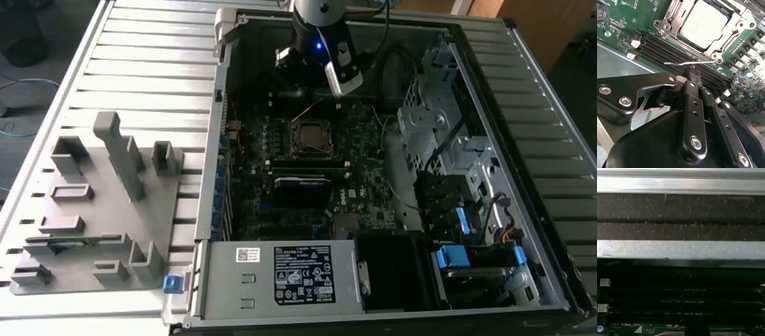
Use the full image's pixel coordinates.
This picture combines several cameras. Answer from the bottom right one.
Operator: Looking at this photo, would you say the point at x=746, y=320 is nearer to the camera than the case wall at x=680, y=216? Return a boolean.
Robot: False
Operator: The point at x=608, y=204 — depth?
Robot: 6cm.
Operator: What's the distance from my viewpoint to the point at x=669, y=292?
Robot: 21cm.
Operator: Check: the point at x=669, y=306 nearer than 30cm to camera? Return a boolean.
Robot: True
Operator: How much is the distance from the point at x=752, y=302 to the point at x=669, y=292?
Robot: 7cm.
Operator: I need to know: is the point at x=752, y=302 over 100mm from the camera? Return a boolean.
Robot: True
